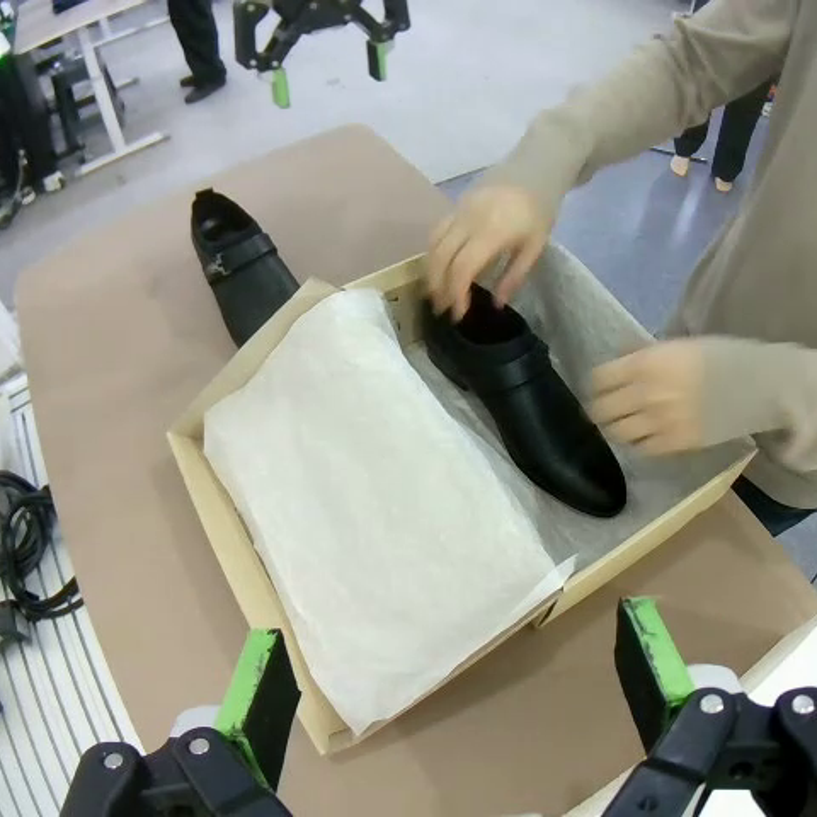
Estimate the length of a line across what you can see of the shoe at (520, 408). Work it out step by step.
Physical size ~ 7.3 cm
Opposite edges: (497, 428), (559, 378)
Apparent size = sqrt((559 - 497)**2 + (428 - 378)**2) = 80 px
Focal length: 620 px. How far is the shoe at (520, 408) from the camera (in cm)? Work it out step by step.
Depth = focal length * physical size / apparent size = 620 * 7.3 / 80 = 56.6 cm
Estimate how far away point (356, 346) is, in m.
0.514
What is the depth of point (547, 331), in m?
0.643
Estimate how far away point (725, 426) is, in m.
0.410
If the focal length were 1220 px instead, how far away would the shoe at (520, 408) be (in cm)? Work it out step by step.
Depth = focal length * physical size / apparent size = 1220 * 7.3 / 80 = 111.3 cm
